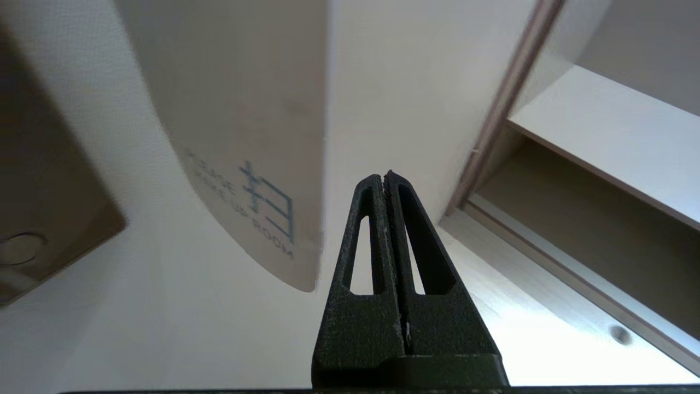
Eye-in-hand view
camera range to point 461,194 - 1.098 m
